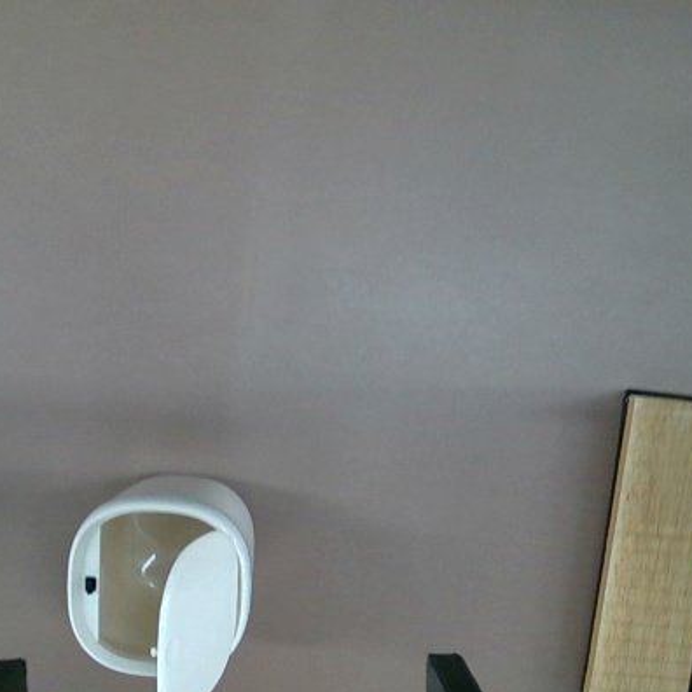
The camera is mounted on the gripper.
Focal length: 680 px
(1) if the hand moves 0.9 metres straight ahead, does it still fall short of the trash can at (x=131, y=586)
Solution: No.
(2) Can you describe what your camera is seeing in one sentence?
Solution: A white container with its lid partly open stands on a plain greyish surface, with a light wooden piece with a dark edge at the right and dark gripper tips at the bottom edge.
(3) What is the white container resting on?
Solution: A plain greyish surface
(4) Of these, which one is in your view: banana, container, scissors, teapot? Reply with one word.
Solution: Container
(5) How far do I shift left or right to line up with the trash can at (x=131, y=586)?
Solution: Left by 0.113 metres.
